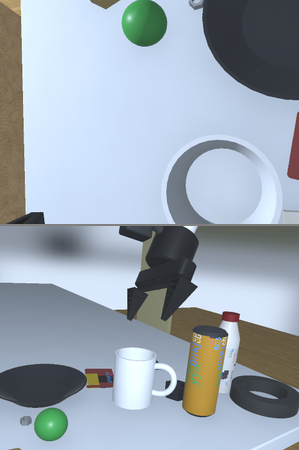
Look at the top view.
<question>From where this photo was taken, how far away is the nut at (196, 5)? Reply in plain English.</question>
<answer>The range from the camera to the nut at (196, 5) is 10.4 inches.</answer>
<question>Next: the surface at (12, 123) or the ball at (144, 22), which is closer to the camera? Reply in plain English.</question>
<answer>Depth-wise, of the surface at (12, 123) and the ball at (144, 22), the nearer is the ball at (144, 22).</answer>
<question>From the camera's viewpoint, is the mug at (221, 184) closer in than the surface at (31, 7)?</question>
<answer>yes</answer>
<question>Estimate the distance between the camera and the plate at (287, 45). Reply in plain English.</question>
<answer>From the lens, the plate at (287, 45) is about 9.5 inches away.</answer>
<question>Give me the direct distance from the nut at (196, 5) to the plate at (287, 45). Reply in plain English.</question>
<answer>Between the nut at (196, 5) and the plate at (287, 45), the distance is 3.4 inches.</answer>
